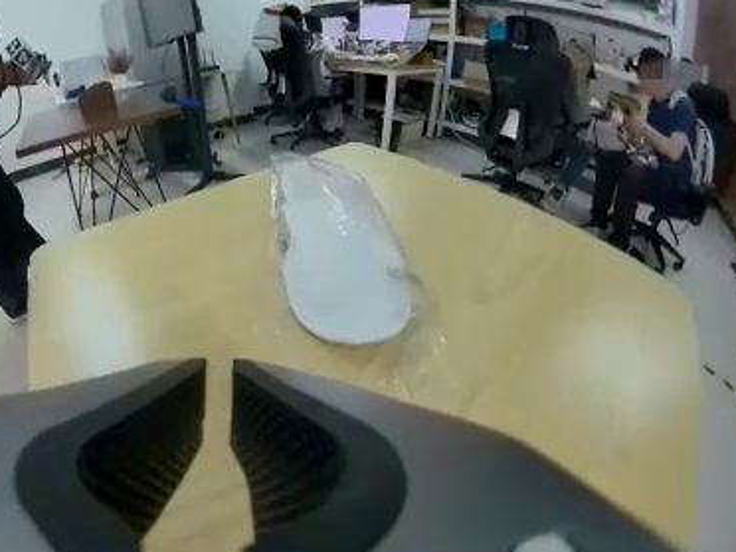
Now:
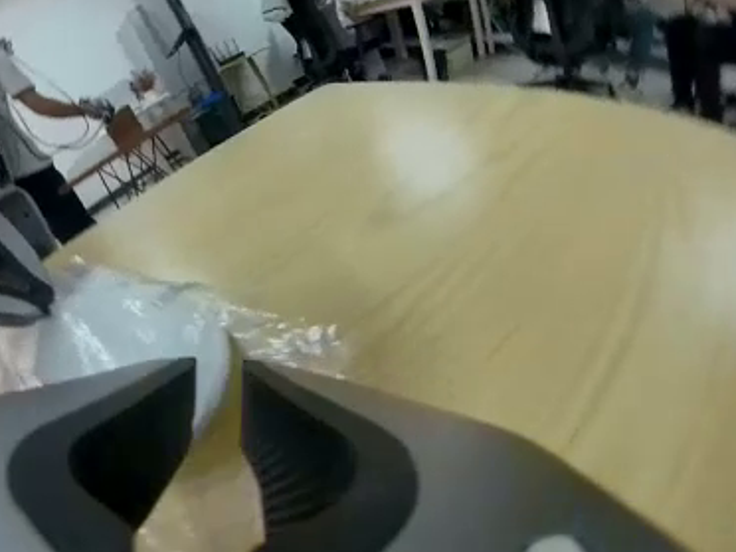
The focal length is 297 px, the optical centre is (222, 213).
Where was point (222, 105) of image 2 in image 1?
[194, 113]
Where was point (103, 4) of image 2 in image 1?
out of view
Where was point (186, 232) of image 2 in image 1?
[278, 262]
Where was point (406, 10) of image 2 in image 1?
[379, 78]
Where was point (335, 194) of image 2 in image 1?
[425, 258]
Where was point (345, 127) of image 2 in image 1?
[400, 194]
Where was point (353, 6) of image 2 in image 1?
[334, 59]
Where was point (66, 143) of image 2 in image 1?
[11, 101]
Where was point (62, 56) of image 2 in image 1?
[38, 9]
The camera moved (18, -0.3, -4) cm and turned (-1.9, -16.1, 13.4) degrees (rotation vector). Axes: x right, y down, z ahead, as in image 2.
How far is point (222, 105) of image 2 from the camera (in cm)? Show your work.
In image 1: (194, 113)
Lens distortion: small
With the camera's turn undone = (194, 113) rotated by (1.9, 16.1, -13.4) degrees = (253, 101)
Shift in x = 253 − 222 = 31 px
Pixels from centre = 253 − 222 = 31 px
Depth = (focal length × move right − pixels from centre × move ahead) ÷ shift = (297 × 18 − 31 × (-4)) ÷ 31 = (5346 − (-124)) ÷ 31 = 5470 ÷ 31 = 176.5 cm
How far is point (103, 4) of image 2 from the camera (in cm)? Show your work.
In image 1: out of view, so can't triangulate
Depth by eye ≈ 257.0 cm
